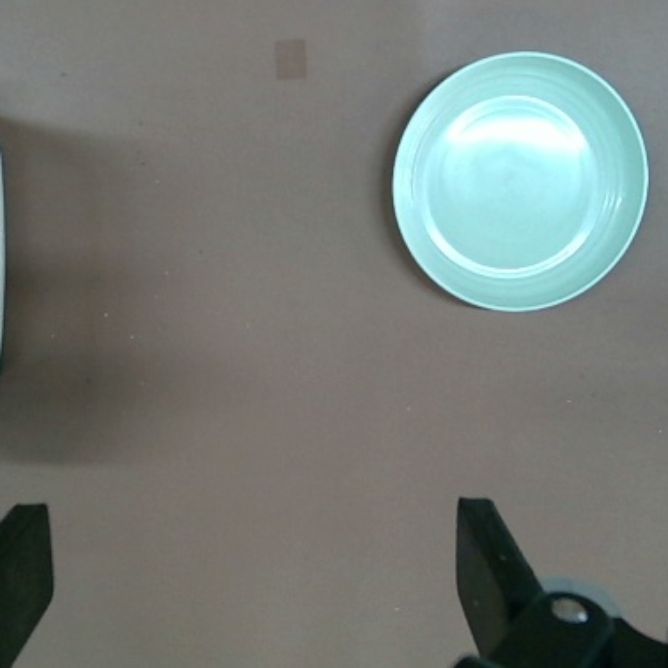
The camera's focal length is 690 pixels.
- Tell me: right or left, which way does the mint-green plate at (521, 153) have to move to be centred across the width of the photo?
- Left
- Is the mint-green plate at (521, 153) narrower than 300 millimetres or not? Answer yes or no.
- Yes
